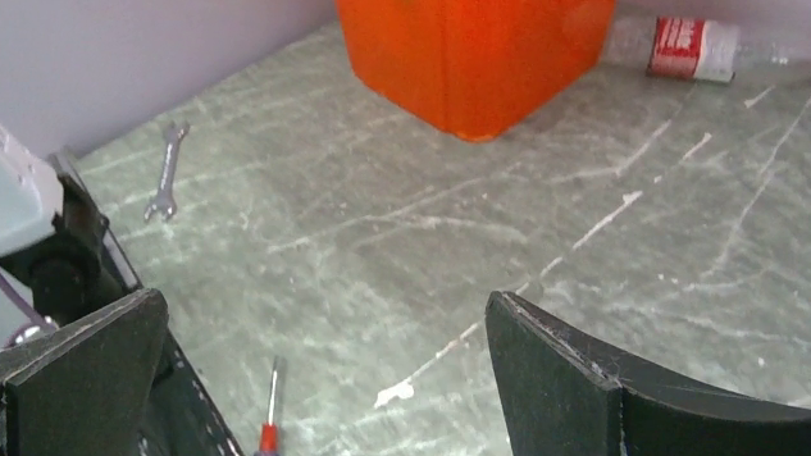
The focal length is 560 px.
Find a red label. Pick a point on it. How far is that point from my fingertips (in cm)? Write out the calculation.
Where the fingertips would meet: at (325, 303), depth ≈ 14.9 cm
Red label: at (678, 36), depth ≈ 59.3 cm
Ahead = object depth - fingertip depth = 59.3 - 14.9 = 44.4 cm
Right of the fingertips ≈ 36.2 cm
Down from the fingertips ≈ -23.0 cm
Total distance = √(ahead² + right² + down²) = √(44.4² + 36.2² + (-23.0)²) = 61.7 cm
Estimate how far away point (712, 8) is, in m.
0.65
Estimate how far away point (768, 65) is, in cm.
57.0
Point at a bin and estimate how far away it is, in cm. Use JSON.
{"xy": [474, 5], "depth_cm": 47.8}
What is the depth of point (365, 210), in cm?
57.3
